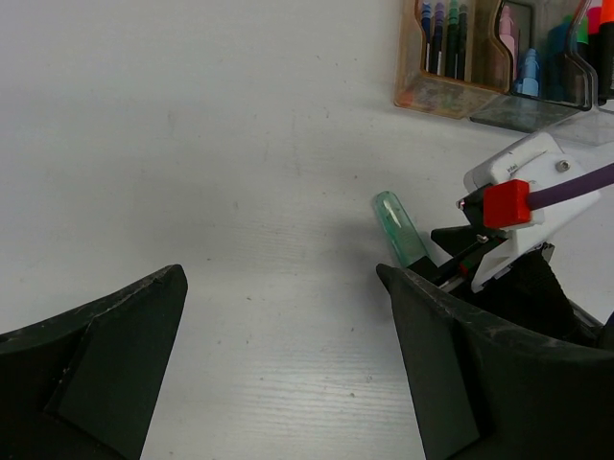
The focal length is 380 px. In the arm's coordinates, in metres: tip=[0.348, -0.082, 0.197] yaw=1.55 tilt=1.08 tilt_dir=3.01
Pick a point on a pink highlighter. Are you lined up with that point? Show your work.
Pink highlighter: pixel (506, 24)
Where the gripper would land if lowered vertically: (254, 290)
Gap right in the picture ≈ 0.246 m
Gap up in the picture ≈ 0.270 m
Picture right, in the arm's axes = (cos(yaw), sin(yaw)) = (cos(1.55), sin(1.55)) = (0.021, 1.000)
Picture up, in the arm's axes = (-sin(yaw), cos(yaw)) = (-1.000, 0.021)
Move = gap right × picture right + gap up × picture up = 0.246 × (0.021, 1.000) + 0.270 × (-1.000, 0.021) = (-0.265, 0.252) m
Target = tip + move = (0.348, -0.082) + (-0.265, 0.252) = (0.083, 0.170) m
Distance to move = √((-0.265)² + 0.252²) = 0.366 m
Lined up (within 0.02 m)? 0.366 ≥ 0.02, so no
